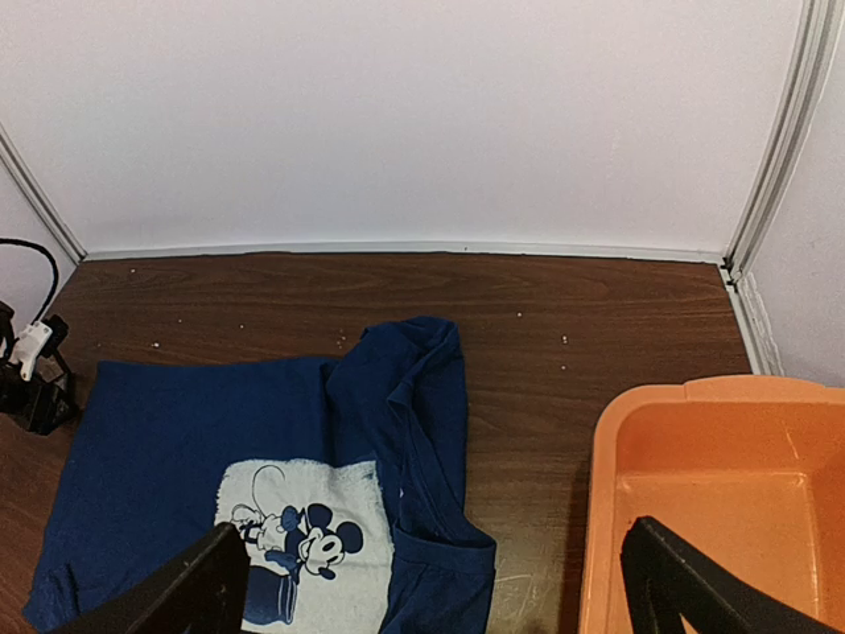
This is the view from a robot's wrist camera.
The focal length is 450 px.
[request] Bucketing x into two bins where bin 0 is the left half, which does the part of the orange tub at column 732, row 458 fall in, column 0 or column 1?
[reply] column 1
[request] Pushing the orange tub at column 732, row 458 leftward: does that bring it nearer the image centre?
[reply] yes
